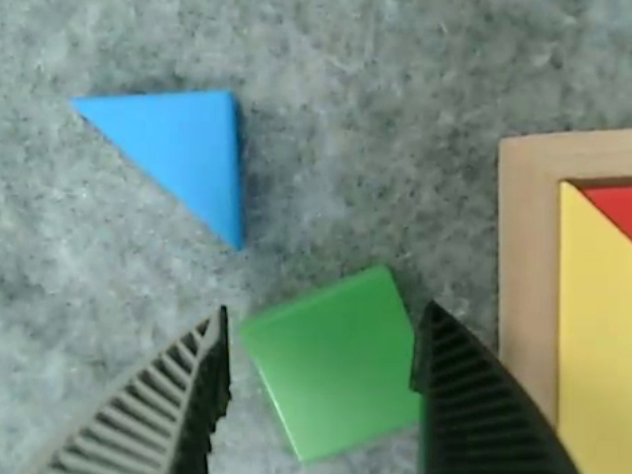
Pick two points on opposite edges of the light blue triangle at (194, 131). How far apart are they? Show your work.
Real span ~ 2.2 cm
Edge pixels: (154, 177), (229, 92)
Span in pixels = sqrt((229 - 154)**2 + (177 - 92)**2) = 113 px
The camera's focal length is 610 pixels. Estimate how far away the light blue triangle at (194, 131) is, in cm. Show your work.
Distance from the camera = focal length * real span / span in pixels = 610 * 2.2 / 113 = 11.9 cm
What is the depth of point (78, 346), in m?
0.135
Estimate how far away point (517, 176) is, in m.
0.113
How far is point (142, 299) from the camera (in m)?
0.133
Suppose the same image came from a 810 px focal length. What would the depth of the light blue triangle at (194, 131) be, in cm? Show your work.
Distance from the camera = focal length * real span / span in pixels = 810 * 2.2 / 113 = 15.8 cm
